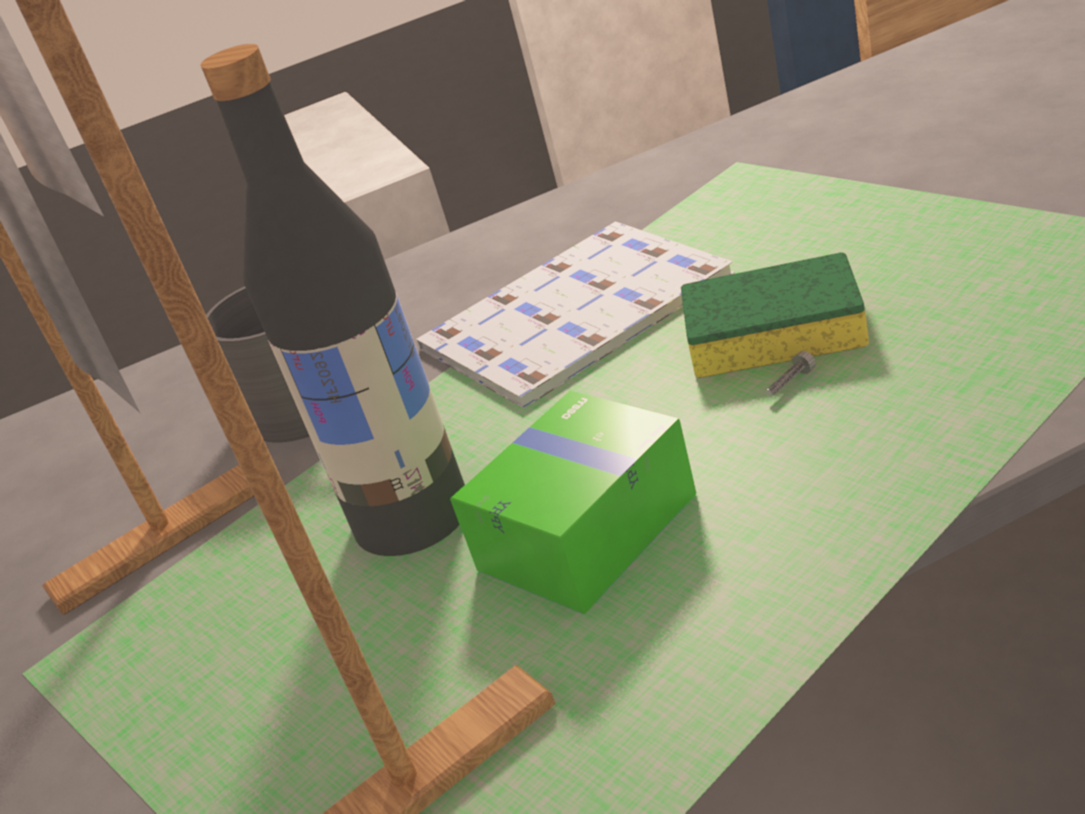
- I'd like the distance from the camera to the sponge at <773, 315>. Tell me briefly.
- Around 80.3 centimeters.
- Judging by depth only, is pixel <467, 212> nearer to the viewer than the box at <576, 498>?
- no
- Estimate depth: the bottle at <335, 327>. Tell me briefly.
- 66.0 centimeters from the camera.
